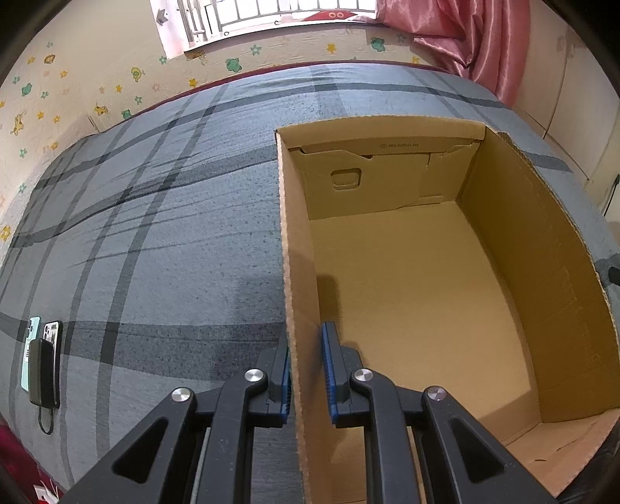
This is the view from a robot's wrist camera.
Operator: Point (262, 455) is how far from the camera (centimetres)? Number only.
Robot: 14.5
Operator: Point (212, 213) and point (170, 368): which is further from the camera?
Robot: point (212, 213)
Operator: please estimate depth for point (508, 295)
I need it in centimetres. Number only.
Robot: 18.4
Operator: What depth does the camera see point (445, 89) at (centimetres)? Number only.
Robot: 47.4
Operator: Which object, point (279, 331) or point (289, 367), has more distance to the camera?
Robot: point (279, 331)
